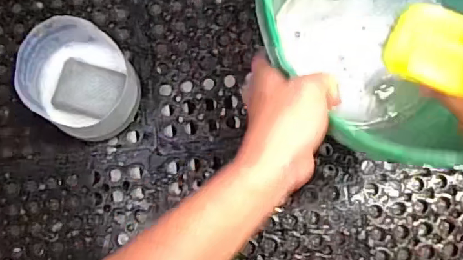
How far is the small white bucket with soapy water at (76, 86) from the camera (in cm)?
68.8
